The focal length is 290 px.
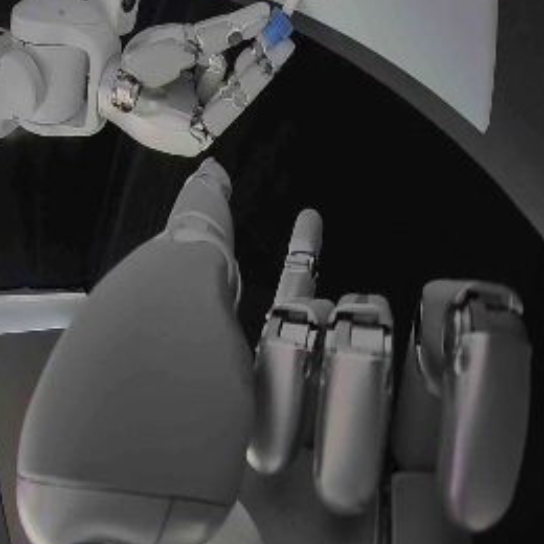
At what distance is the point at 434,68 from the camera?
0.143 meters

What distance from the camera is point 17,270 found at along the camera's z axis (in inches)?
49.24

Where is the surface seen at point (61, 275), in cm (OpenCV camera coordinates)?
(-131.5, 1.3, 146.0)

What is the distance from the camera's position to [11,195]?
102.5 centimetres

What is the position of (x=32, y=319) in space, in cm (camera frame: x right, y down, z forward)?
(-145.1, 23.4, 131.4)

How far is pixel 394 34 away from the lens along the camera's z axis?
147 mm

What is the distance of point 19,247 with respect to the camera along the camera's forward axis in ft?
3.916

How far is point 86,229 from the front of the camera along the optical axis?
1397 mm

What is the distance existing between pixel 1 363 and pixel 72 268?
2.199 ft

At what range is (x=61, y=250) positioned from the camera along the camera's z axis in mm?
1368

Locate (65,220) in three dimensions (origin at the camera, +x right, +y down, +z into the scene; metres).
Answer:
(-1.137, -0.238, 1.292)

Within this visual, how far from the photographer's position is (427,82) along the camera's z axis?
0.534 feet

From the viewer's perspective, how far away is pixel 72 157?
1.137 m
